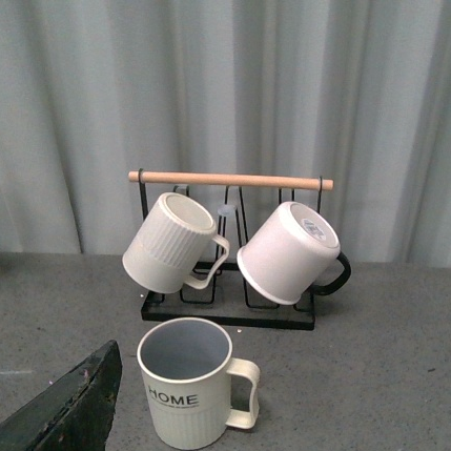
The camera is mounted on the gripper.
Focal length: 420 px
Q1. how far do the fingers have to go forward to get to the handle at pixel (244, 368)
Measure in centimeters.
A1. 19.3 centimeters along the approach axis.

Q2. how far do the fingers have to go forward to get to the cup at pixel (173, 236)
Measure in centimeters.
A2. 33.6 centimeters along the approach axis.

Q3. Estimate the sideways and vertical offset of the handle at pixel (244, 368) from the gripper's line of sight. Measure in centimeters.
A3. Translate 1.4 centimeters left and 19.8 centimeters down.

Q4. Is the gripper currently to the right of the cup at pixel (173, 236), so that it must move left? (yes/no)
A4. yes

